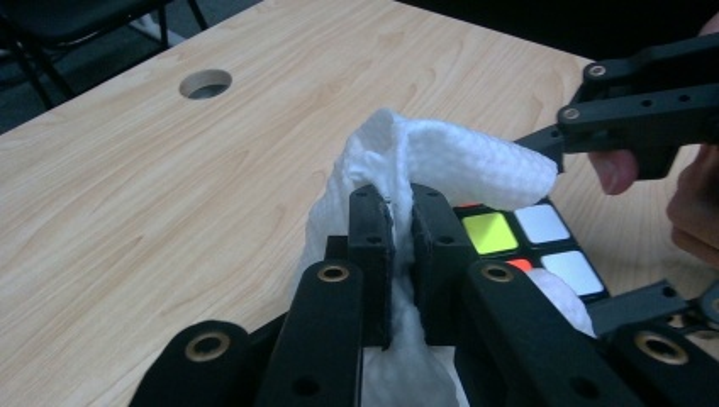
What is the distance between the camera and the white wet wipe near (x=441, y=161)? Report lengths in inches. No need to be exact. 4 inches
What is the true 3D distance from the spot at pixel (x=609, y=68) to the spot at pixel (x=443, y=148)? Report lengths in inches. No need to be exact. 5 inches
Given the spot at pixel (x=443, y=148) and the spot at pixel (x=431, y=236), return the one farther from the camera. the spot at pixel (x=443, y=148)
